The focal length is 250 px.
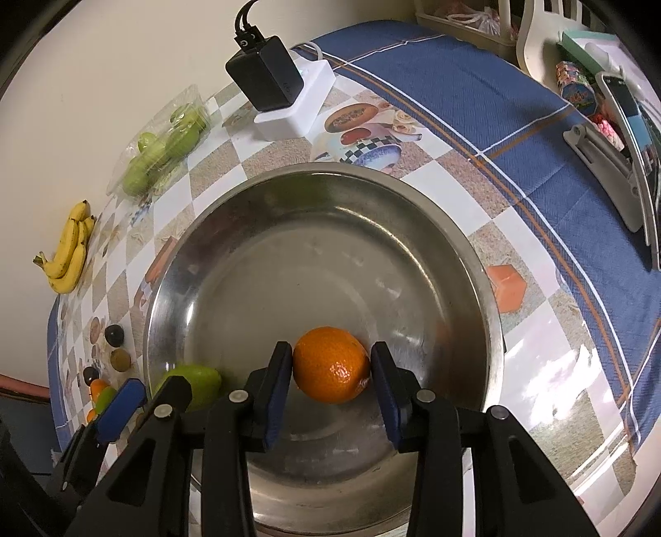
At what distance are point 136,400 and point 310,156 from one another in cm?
23.7

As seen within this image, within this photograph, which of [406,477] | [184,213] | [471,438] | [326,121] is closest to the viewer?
[471,438]

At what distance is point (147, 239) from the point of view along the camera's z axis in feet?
0.802

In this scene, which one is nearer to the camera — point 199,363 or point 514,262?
point 514,262

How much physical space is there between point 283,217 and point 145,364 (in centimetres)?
15.9

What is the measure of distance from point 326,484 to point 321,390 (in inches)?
3.04

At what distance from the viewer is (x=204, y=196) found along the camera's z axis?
227mm

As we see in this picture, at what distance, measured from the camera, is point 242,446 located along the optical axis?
6.1 cm

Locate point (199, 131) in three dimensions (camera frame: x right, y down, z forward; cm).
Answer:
(-17.1, -20.0, 25.6)

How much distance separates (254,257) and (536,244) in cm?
19.7

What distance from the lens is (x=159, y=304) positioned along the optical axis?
6.61 inches

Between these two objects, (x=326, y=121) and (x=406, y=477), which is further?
(x=326, y=121)

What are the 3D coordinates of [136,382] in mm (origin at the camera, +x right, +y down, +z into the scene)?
(-138, 71, 133)

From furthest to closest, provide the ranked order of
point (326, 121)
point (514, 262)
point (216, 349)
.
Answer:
point (326, 121), point (216, 349), point (514, 262)

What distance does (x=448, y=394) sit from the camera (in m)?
0.114

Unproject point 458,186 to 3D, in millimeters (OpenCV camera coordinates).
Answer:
(88, -67, 147)

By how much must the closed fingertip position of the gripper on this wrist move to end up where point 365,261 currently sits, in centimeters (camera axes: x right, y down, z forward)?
(2.1, -5.1, 2.5)

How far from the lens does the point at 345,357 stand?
110mm

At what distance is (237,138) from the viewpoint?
24.1cm

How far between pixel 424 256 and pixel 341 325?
0.206ft

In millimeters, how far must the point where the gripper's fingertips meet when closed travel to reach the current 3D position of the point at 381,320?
35

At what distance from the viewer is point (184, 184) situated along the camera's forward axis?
0.817ft

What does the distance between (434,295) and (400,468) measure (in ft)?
0.328

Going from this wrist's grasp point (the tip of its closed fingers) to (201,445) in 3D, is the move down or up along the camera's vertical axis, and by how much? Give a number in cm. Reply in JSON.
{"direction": "down", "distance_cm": 1.7}

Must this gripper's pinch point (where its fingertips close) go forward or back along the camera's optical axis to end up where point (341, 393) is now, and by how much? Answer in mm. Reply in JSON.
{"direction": "back", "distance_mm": 21}

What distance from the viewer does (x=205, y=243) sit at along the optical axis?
0.178 m
